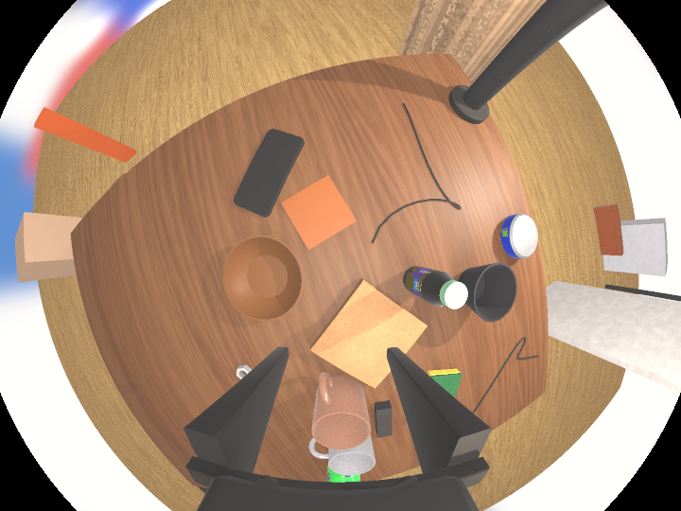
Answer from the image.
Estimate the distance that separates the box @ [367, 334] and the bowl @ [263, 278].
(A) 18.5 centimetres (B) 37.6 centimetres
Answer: A
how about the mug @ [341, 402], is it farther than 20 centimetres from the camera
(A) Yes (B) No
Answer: A
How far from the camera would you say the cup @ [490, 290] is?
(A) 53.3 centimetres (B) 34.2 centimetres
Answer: B
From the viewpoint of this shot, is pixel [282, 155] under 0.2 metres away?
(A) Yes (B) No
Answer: B
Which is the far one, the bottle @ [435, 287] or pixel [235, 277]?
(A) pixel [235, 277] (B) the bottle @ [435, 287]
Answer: A
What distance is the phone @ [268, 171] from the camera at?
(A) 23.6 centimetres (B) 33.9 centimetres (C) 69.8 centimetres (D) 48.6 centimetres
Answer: B
